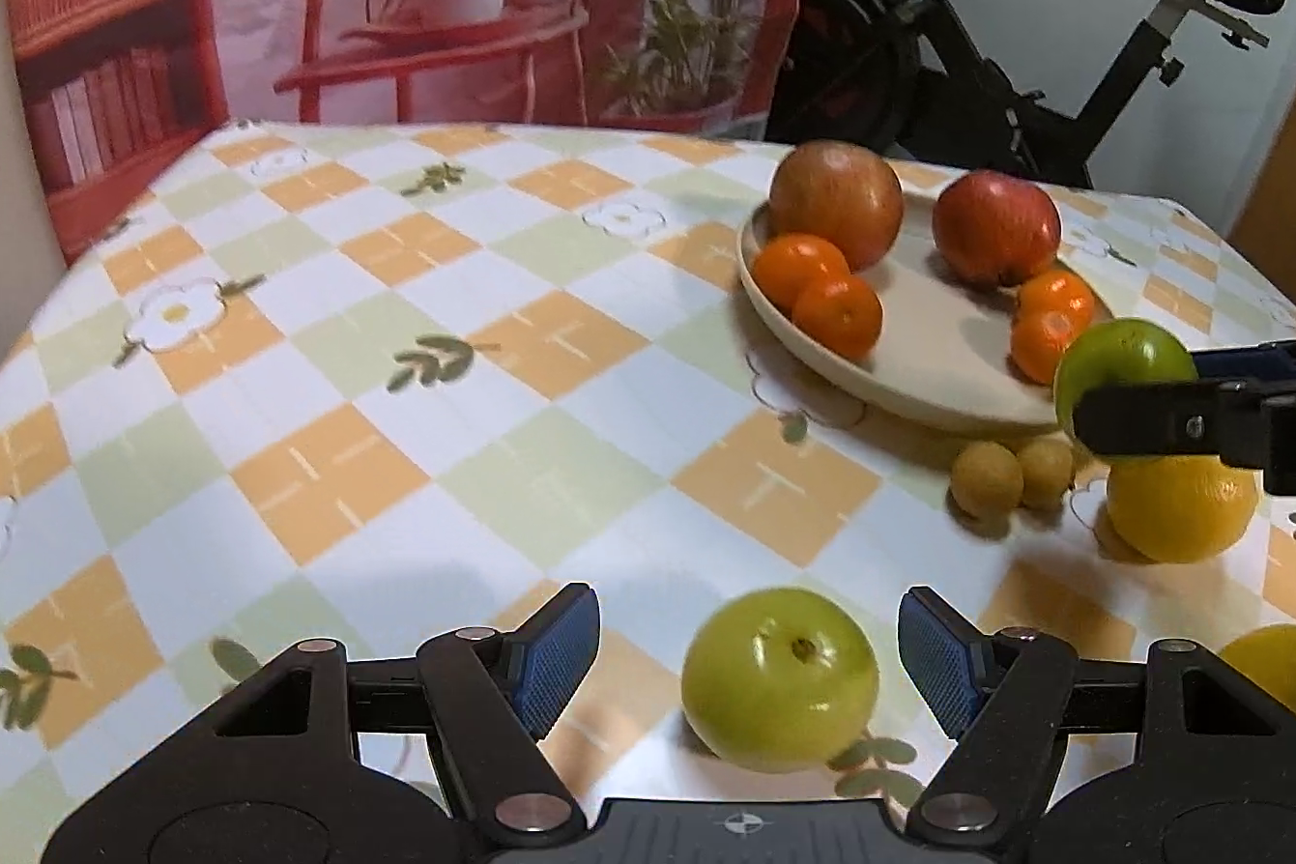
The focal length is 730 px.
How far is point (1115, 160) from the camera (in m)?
1.31
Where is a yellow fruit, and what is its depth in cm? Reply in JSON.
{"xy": [1181, 510], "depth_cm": 22.2}
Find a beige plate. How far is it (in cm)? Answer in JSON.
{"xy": [939, 371], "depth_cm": 30.9}
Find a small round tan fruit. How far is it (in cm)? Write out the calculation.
Position in the image: (988, 471)
Endpoints: (987, 442), (987, 521)
Apparent size = 521 - 442 = 79 px
Actual size ≈ 2.8 cm
Depth = focal length × actual size / apparent size = 730 × 2.8 / 79 = 25.9 cm
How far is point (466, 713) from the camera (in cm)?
7.7
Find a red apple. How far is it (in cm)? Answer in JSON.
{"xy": [993, 222], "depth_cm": 33.6}
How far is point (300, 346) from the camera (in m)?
0.26
